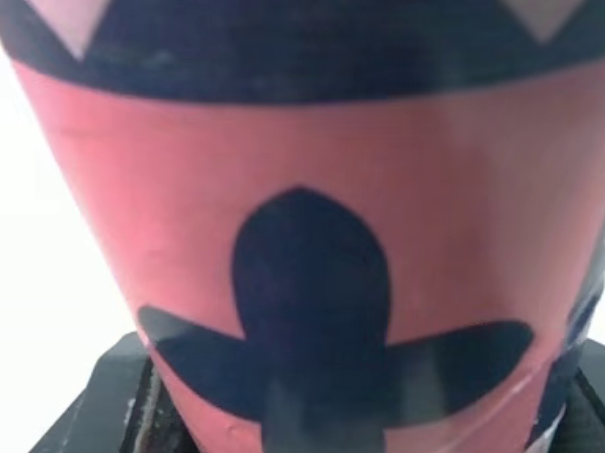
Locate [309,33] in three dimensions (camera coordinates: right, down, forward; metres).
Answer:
(0.000, -0.010, 0.033)

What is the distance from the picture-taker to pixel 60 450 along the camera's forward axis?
58mm

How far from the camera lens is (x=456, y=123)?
3.6 cm

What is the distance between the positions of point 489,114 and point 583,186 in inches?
0.43

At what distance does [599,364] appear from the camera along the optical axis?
0.070 m

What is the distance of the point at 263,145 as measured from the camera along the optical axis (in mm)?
37

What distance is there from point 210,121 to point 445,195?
0.015m

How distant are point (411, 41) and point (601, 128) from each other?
15 mm

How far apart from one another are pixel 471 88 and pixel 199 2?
0.015m

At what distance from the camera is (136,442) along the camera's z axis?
59 millimetres

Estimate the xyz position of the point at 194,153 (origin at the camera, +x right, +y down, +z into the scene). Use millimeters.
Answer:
(-7, -4, 38)

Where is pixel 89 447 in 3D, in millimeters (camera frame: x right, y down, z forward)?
(-21, 22, 58)

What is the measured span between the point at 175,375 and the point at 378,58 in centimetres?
3.4

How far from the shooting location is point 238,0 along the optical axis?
0.032m

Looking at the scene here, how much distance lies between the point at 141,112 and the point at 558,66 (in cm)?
2.4

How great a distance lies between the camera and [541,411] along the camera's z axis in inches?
2.27

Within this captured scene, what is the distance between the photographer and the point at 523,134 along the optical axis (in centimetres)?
3.7

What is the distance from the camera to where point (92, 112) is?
0.126 feet
